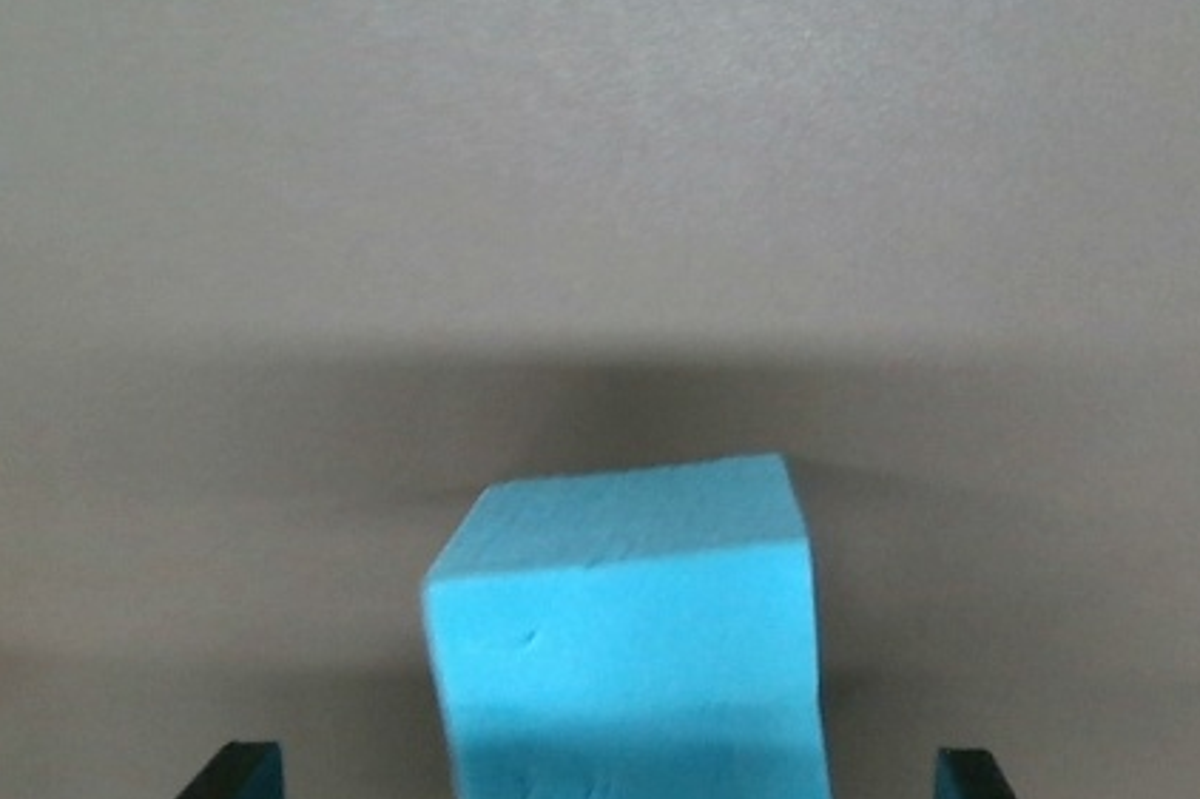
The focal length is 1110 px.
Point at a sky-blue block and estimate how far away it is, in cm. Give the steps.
Location: (621, 615)
Edge pixels: (446, 730), (816, 688)
Size in pixels = √((816 - 446)² + (730 - 688)²) = 372 px
Real size ≈ 5.5 cm
Distance from the camera = focal length × real size / size in pixels = 1110 × 5.5 / 372 = 16.4 cm
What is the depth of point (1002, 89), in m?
0.208
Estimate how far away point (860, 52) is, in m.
0.207
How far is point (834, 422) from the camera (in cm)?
21.7
